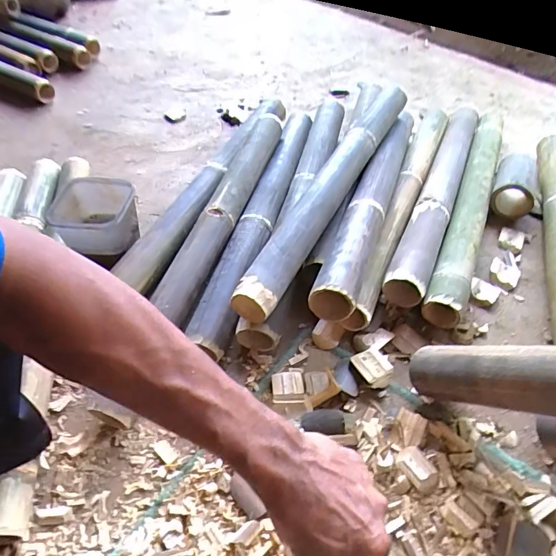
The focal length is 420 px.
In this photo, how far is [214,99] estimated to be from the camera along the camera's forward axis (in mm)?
1080

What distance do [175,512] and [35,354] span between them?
297 millimetres

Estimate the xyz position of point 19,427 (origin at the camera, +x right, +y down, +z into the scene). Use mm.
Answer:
(-280, 161, 445)

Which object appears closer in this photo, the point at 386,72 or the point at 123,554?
the point at 123,554

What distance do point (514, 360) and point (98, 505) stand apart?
49.8 cm

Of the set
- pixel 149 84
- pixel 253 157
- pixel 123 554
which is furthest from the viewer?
pixel 149 84

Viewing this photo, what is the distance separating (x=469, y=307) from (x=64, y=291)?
59.1 cm

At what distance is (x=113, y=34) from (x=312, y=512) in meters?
1.51

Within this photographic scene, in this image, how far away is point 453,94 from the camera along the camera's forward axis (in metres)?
1.14

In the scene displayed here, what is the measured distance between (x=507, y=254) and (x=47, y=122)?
41.60 inches

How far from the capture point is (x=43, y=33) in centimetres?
113.1

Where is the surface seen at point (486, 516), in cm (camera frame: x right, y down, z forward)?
(23.8, 27.1, 47.7)

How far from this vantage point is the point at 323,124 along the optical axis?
0.88m

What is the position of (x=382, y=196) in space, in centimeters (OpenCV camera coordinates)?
(17.9, -13.9, 71.8)

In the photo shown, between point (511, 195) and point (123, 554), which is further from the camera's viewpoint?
point (511, 195)

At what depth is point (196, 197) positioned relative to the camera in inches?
30.04

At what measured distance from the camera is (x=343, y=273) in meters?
0.56

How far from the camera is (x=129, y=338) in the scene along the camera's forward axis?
27.9 centimetres

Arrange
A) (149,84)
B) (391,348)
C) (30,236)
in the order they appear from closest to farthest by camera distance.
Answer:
(30,236) → (391,348) → (149,84)

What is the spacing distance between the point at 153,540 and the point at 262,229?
0.46 m

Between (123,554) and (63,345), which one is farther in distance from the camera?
(123,554)

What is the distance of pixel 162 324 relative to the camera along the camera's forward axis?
30.0 cm

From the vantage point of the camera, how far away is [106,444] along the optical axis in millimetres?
532
